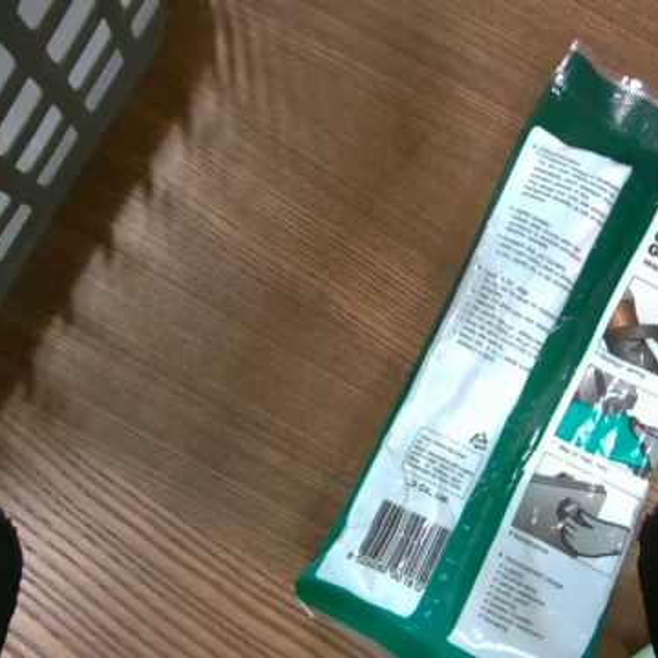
L/R of the green pack near (465, 567) w.r.t. gripper: Right
the printed barcode near (404, 545) lateral offset from jaws: 0.034 m right
the green pack near (465, 567) forward distance from tips along the tool axis: 0.125 m
Cam-frame fingertip up/down to face the printed barcode near (404, 545): Down
